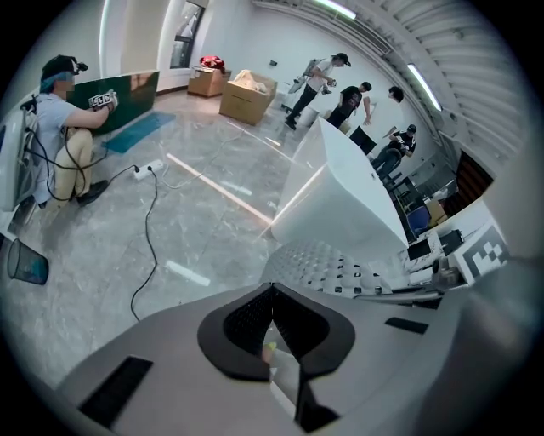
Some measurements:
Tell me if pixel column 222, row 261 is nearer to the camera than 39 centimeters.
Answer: no
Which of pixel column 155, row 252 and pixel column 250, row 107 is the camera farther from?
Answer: Pixel column 250, row 107 is more distant.
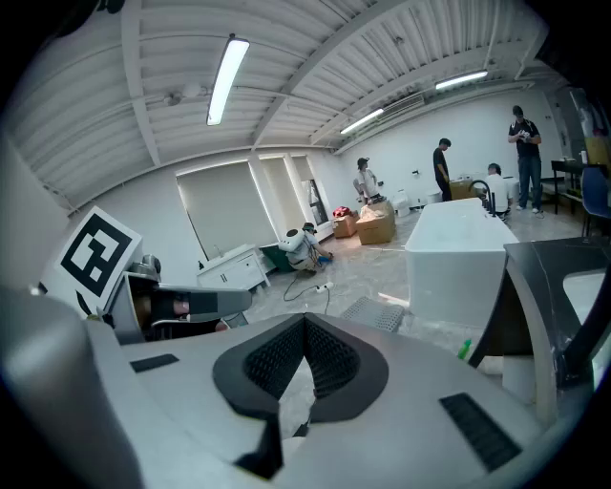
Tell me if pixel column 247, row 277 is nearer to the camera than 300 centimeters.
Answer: yes
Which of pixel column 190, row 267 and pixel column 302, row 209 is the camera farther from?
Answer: Pixel column 302, row 209 is more distant.
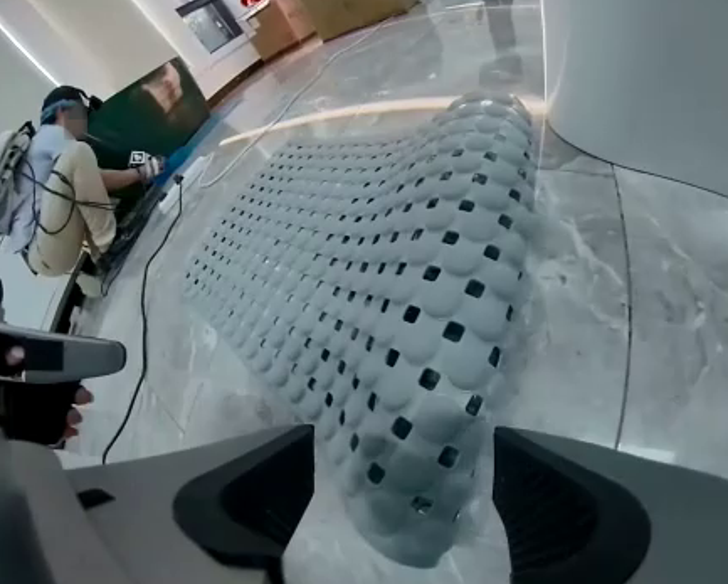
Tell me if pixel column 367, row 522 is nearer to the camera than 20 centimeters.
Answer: yes
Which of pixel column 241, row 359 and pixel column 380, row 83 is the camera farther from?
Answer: Pixel column 380, row 83 is more distant.
